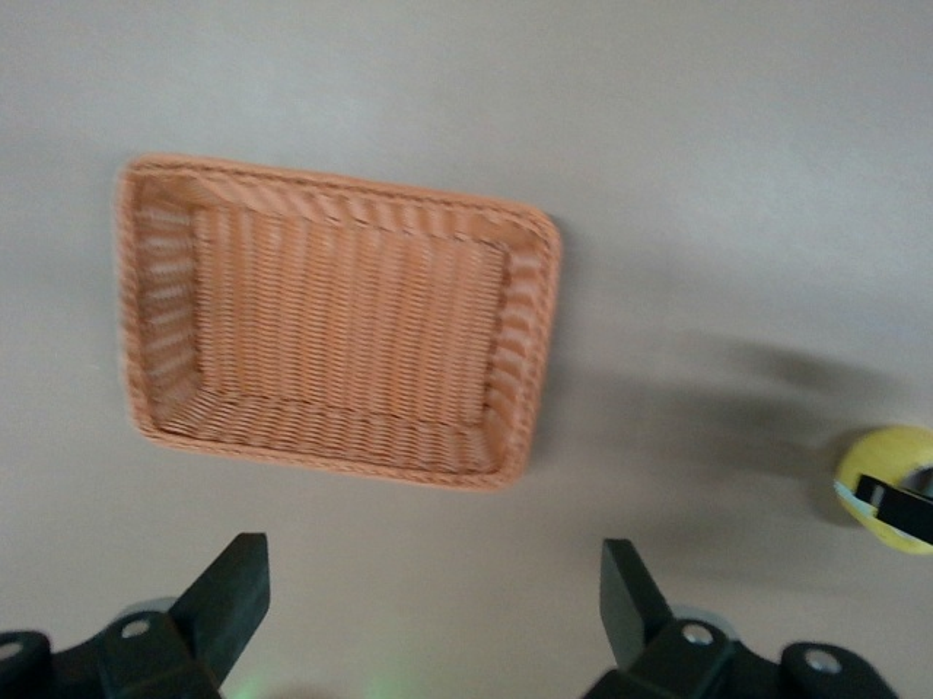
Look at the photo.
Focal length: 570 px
Question: Report the distance the brown basket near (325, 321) lies ahead of the fingertips along the gripper's heading.
(1) 35.7 cm (2) 74.5 cm (3) 155.4 cm
Answer: 1

Question: pointing at the brown basket: required horizontal and vertical move
(1) right 12.3 cm, up 6.3 cm (2) left 12.3 cm, down 6.3 cm (3) left 12.3 cm, up 6.3 cm (4) right 12.3 cm, down 6.3 cm
Answer: 3

